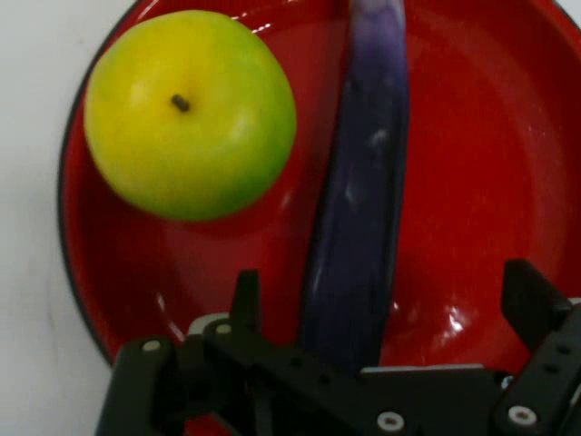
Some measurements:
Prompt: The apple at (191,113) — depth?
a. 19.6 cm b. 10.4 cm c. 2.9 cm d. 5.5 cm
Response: a

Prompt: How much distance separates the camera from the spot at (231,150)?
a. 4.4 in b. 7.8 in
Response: b

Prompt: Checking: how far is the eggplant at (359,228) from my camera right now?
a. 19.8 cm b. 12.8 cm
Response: a

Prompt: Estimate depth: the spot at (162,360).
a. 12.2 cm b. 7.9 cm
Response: a

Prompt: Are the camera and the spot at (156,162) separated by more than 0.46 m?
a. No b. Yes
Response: a

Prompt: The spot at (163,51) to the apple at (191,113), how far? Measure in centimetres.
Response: 2.6 cm

